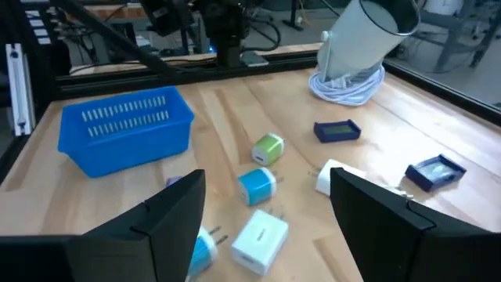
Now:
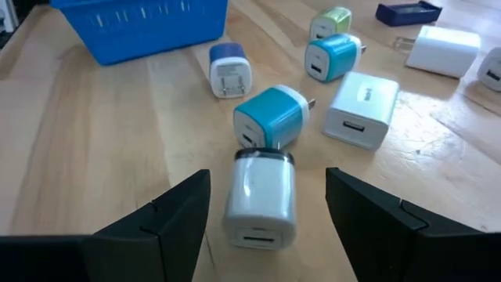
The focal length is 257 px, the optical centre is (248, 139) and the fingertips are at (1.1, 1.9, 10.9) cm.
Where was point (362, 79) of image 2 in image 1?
[263, 219]
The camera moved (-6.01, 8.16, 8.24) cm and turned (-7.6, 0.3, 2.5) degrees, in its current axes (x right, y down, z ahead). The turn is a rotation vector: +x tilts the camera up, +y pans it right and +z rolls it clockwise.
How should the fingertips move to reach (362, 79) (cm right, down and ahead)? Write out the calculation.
In image 1: (263, 219)
Lens distortion: small
Corrected for the turn = (263, 219) rotated by (7.6, -0.3, -2.5) degrees = (264, 182)
Shift in y = 182 - 79 = 103 px
Pixels from centre = 182 - 139 = 43 px
Depth = (focal length * move down - pixels from centre * move ahead) / shift = (257 * 8.16 - 43 * 8.24) / 103 = (2097.12 - 354.32) / 103 = 1742.8 / 103 = 16.9 cm
Right of the camera = (x - centre x) * depth / focal length = (362 - 248) * 16.9 / 257 = 7.5 cm
Down from the camera = (y - centre y) * depth / focal length = (79 - 139) * 16.9 / 257 = -3.9 cm
Offset = (right, down, depth) - fingertips = (7.5, -3.9, 16.9) - (1.1, 1.9, 10.9) = (6.4, -5.8, 6.0) cm
Between the fingers? no
